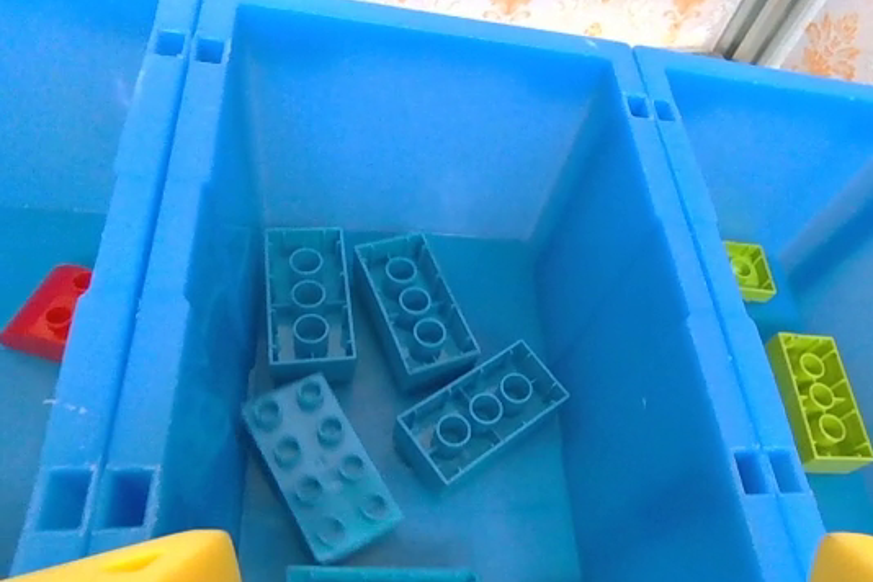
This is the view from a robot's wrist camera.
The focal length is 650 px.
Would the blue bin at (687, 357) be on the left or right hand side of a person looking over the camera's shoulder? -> right
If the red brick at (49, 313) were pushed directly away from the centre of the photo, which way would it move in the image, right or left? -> left
